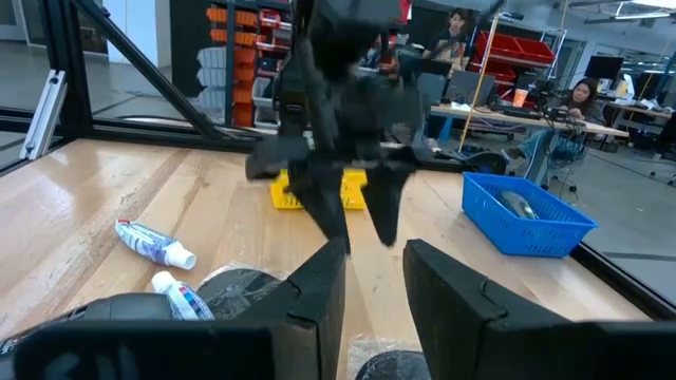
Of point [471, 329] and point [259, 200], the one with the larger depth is point [259, 200].
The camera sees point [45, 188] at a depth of 0.412 m.
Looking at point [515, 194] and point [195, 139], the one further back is point [195, 139].
